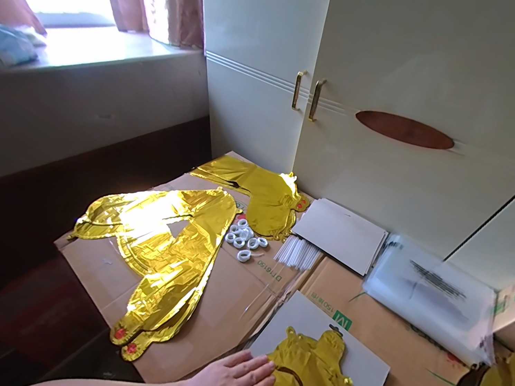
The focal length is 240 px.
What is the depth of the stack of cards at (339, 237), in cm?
62.2
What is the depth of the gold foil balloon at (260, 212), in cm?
72.4
